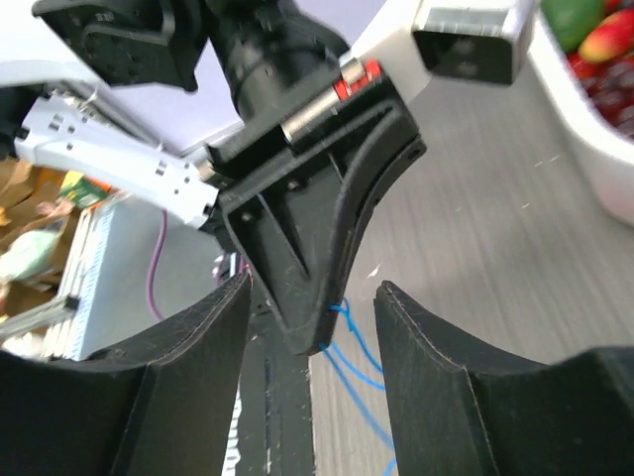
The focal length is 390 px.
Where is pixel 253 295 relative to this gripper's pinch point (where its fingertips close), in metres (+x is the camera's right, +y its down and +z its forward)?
(-0.090, 0.063, 0.401)

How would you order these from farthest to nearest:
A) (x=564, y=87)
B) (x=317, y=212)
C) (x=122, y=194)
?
1. (x=122, y=194)
2. (x=564, y=87)
3. (x=317, y=212)

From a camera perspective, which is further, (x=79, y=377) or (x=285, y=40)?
(x=285, y=40)

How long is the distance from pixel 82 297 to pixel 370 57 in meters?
0.796

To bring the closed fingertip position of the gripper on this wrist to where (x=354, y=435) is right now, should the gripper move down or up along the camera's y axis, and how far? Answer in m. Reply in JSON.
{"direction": "down", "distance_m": 0.192}

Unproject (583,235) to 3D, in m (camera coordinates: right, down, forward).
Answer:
(0.268, -0.002, 0.387)

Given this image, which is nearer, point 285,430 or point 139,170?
point 139,170

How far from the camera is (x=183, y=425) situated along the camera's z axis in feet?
0.253

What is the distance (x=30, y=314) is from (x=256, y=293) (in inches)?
21.64

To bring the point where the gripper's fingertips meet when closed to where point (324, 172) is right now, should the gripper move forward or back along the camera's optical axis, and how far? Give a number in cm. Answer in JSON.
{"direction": "forward", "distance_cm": 3.5}

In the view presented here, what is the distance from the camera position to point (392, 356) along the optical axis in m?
0.114

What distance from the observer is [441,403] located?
70mm

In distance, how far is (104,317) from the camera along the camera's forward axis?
2.296 feet

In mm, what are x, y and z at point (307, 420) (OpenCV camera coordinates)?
(-12, 209, 441)

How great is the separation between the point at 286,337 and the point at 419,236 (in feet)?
1.067

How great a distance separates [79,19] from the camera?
199mm

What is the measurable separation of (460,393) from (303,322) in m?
0.126

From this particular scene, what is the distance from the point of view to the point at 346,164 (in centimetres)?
18.0

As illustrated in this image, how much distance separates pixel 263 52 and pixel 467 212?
34.2 cm

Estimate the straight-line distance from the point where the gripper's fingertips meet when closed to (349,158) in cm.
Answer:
6.5

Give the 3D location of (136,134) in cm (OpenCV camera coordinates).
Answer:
(-34.7, -19.6, 73.3)

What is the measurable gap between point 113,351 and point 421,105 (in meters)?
0.566

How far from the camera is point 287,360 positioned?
1.589 ft

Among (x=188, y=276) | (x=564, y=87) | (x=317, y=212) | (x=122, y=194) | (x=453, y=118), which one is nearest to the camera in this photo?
(x=317, y=212)

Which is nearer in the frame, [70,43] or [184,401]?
[184,401]

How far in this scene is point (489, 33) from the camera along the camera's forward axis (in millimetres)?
146

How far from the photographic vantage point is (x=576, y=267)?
1.243 feet
